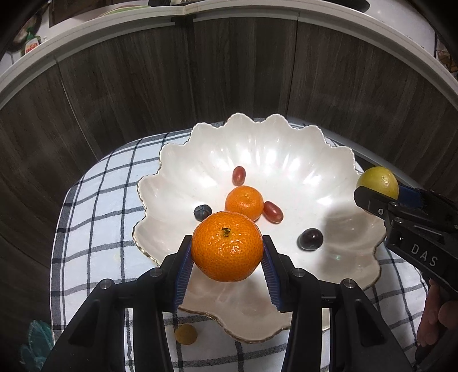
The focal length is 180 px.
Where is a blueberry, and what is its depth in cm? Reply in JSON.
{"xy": [202, 212], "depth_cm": 21.2}
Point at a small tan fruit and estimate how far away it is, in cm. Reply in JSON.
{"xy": [186, 334], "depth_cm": 12.7}
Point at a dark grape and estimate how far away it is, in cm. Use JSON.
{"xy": [310, 239], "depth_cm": 17.4}
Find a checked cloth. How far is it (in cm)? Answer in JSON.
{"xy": [94, 217], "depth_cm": 22.3}
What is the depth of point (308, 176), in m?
0.25
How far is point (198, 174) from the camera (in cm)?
24.7
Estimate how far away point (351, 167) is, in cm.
20.0
